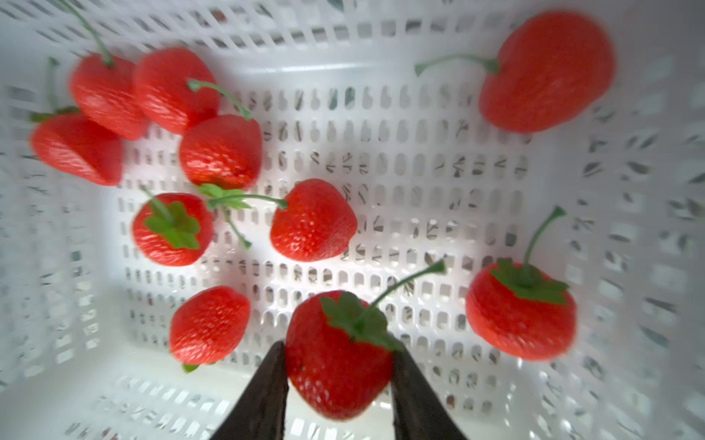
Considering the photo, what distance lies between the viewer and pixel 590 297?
110 mm

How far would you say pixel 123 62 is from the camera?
131 mm

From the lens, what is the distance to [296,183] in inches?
5.78

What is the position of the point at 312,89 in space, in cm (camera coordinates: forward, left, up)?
(13.4, 1.6, 6.4)

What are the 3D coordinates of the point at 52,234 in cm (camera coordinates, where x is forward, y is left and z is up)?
(16.1, 18.9, -1.1)

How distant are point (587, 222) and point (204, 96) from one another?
19.5cm

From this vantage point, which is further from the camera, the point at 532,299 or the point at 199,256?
the point at 199,256

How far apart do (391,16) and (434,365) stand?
0.171 m

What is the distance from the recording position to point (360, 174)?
136 millimetres

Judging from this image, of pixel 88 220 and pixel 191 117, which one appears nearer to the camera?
pixel 191 117

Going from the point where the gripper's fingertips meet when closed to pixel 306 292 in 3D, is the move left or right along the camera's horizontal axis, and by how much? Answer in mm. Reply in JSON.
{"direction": "left", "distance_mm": 23}

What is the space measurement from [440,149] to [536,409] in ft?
0.459

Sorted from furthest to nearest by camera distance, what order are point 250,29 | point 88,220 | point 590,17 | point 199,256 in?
point 88,220 → point 199,256 → point 250,29 → point 590,17

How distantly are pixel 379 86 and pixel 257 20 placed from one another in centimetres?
6.1

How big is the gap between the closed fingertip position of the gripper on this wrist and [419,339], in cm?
7.2

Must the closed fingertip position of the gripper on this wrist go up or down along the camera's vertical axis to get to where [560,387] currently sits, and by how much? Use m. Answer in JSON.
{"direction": "down", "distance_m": 0.027}

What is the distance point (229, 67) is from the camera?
138 mm

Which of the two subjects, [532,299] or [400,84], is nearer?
[532,299]

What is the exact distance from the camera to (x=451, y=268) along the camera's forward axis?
13.3 centimetres

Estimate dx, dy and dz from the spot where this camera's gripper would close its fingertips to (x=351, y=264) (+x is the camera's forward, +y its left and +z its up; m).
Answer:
(0.051, -0.006, 0.024)

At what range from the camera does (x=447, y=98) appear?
0.119 m

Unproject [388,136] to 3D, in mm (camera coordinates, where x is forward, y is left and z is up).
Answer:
(129, -25, 39)

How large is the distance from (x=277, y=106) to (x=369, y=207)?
0.245 ft

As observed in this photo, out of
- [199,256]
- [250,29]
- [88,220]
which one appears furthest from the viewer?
[88,220]

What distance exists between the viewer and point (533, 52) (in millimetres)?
90

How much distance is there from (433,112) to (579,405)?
14.2 cm

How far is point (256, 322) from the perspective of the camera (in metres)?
0.171
